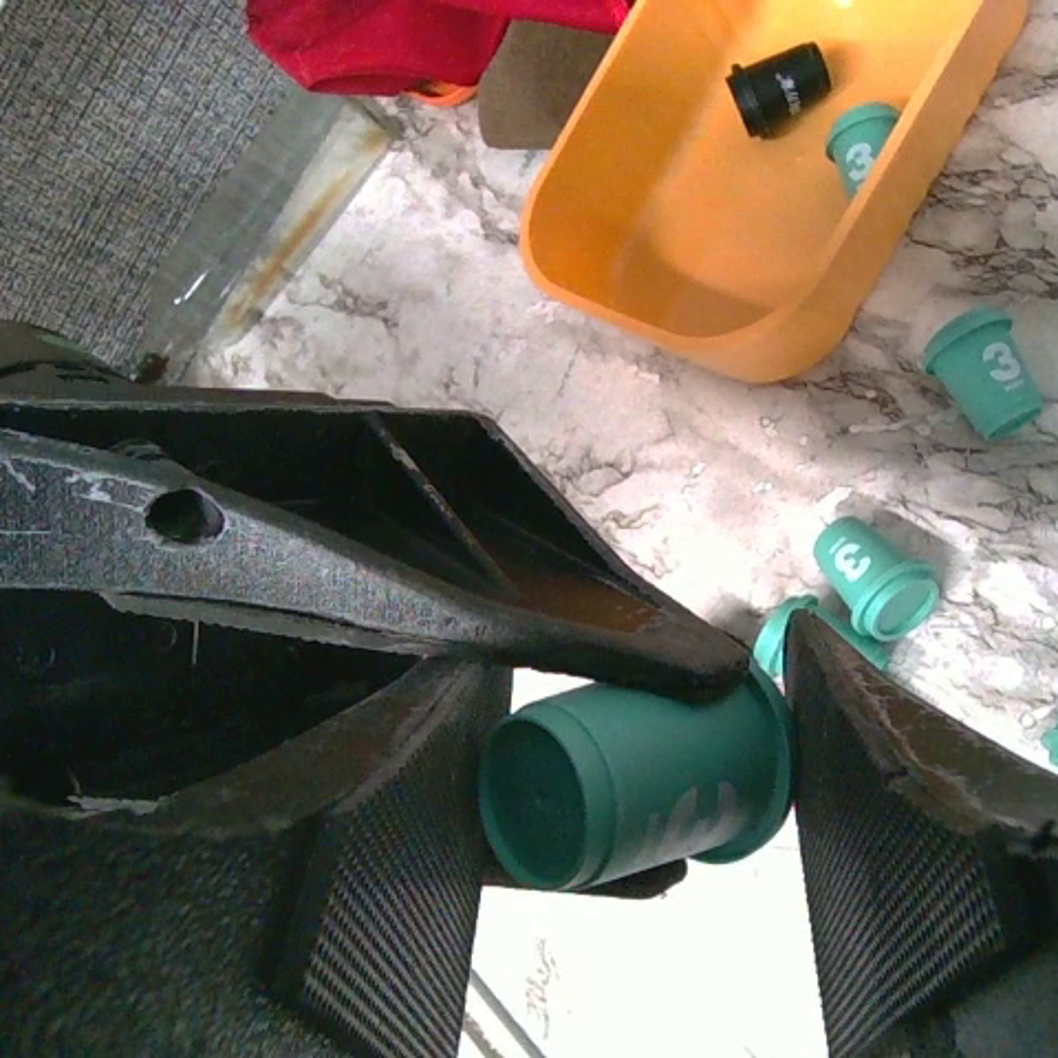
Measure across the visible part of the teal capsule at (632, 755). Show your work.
Real size ≈ 2.5 cm
Endpoints: (617, 688), (657, 867)
Size in pixels = √((657 - 617)² + (867 - 688)²) = 183 px
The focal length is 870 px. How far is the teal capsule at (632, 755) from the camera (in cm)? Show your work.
Depth = focal length × real size / size in pixels = 870 × 2.5 / 183 = 11.9 cm
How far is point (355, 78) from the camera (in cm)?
50.4
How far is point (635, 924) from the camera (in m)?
0.36
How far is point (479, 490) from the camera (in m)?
0.18
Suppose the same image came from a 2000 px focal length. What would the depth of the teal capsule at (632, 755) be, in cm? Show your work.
Depth = focal length × real size / size in pixels = 2000 × 2.5 / 183 = 27.3 cm
